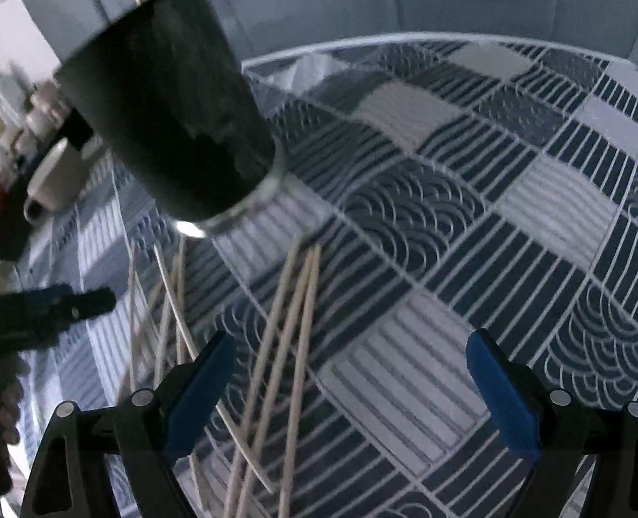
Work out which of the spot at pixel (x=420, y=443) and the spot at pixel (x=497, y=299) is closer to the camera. The spot at pixel (x=420, y=443).
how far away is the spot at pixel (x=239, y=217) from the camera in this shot 22.0 centimeters.
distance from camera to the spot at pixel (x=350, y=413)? 14.1 centimeters.
